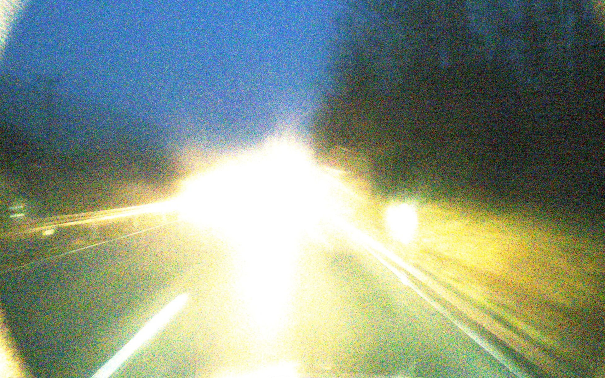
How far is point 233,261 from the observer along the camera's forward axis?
33.6 feet

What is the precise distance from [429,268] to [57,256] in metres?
7.68

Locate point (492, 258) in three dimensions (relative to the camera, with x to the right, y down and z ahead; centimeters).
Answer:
(319, 120, 876)

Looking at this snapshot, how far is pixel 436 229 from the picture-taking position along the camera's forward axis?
42.2 ft

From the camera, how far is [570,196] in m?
10.7

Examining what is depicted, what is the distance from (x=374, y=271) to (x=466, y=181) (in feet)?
32.2

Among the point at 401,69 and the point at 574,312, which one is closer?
the point at 574,312

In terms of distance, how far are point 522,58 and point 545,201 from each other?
7.58 m

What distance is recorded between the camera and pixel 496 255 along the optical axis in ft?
29.2

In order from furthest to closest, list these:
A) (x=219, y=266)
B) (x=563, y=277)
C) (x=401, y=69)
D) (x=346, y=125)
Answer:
(x=346, y=125)
(x=401, y=69)
(x=219, y=266)
(x=563, y=277)

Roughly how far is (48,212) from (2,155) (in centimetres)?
145

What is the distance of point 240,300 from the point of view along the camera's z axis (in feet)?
22.5

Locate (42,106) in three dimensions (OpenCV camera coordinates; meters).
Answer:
(-11.61, -3.31, 22.30)

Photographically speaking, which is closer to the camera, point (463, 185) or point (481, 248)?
point (481, 248)

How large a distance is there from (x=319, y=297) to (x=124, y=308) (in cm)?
255

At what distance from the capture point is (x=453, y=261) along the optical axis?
31.1 ft

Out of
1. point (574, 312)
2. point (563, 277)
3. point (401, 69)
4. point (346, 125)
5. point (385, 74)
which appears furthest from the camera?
point (346, 125)

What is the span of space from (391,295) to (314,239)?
24.5 feet

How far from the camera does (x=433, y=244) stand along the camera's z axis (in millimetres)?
11976

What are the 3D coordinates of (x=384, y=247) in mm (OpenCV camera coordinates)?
(1968, 1504, 13023)

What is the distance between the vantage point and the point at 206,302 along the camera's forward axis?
6.77m

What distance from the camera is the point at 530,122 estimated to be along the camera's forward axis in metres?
18.4

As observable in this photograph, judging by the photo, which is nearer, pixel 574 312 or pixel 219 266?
pixel 574 312
